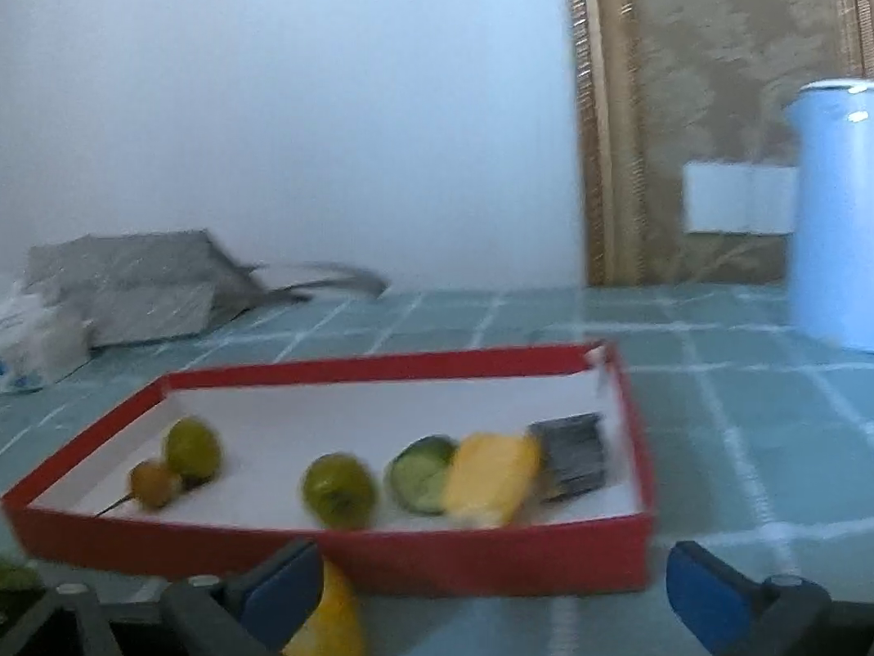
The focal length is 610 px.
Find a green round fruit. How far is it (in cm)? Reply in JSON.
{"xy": [338, 487], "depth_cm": 25.1}
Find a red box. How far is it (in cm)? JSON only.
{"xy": [588, 546], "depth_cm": 20.7}
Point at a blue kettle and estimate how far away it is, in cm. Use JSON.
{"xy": [870, 266], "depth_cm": 42.9}
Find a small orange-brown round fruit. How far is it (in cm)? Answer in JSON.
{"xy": [152, 484], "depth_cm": 27.8}
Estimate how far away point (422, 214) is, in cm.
83.9
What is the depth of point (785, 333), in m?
0.50
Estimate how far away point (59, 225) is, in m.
0.90
